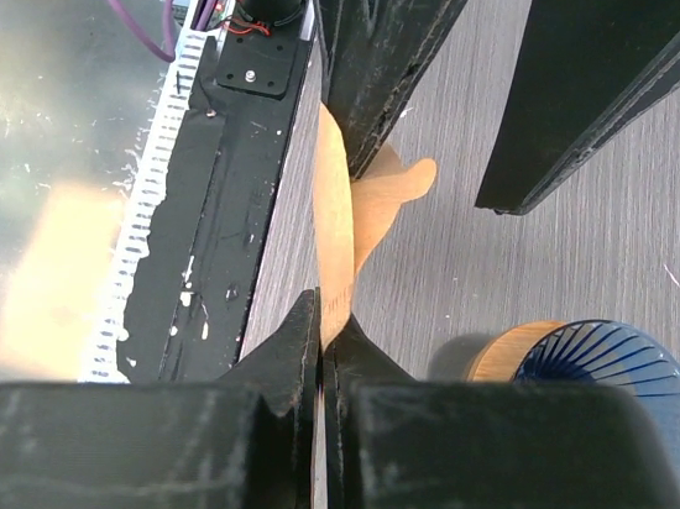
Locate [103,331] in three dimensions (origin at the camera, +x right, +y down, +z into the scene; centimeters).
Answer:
(-20.6, 6.7, 41.6)

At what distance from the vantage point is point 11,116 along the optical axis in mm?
448

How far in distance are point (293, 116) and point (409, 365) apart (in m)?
0.256

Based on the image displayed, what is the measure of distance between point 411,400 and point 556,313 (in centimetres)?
44.8

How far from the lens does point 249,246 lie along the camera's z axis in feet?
1.433

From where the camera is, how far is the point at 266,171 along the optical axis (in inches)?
17.74

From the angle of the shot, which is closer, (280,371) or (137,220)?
(280,371)

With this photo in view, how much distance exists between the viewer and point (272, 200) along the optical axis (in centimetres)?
44.7

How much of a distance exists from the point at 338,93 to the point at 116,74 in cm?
42.8

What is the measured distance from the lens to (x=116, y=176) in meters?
0.442

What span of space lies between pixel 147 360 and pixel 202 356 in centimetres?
4.6

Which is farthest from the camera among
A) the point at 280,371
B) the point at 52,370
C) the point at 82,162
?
the point at 82,162

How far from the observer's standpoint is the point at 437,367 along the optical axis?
424 mm

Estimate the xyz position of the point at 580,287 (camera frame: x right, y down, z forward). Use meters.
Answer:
(0.219, 0.030, 0.443)

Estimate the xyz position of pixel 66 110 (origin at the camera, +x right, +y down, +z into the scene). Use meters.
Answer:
(-0.262, -0.138, 0.452)

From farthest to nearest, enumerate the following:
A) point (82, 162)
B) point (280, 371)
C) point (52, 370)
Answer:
point (82, 162) → point (52, 370) → point (280, 371)

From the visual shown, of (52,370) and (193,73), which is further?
(193,73)

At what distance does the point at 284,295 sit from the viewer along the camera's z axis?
43.0cm

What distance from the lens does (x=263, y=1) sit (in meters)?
0.434

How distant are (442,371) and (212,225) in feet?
0.794

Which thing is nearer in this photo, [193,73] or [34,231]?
[34,231]

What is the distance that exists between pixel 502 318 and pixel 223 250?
25.7 centimetres

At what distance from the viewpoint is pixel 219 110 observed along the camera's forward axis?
1.501 feet
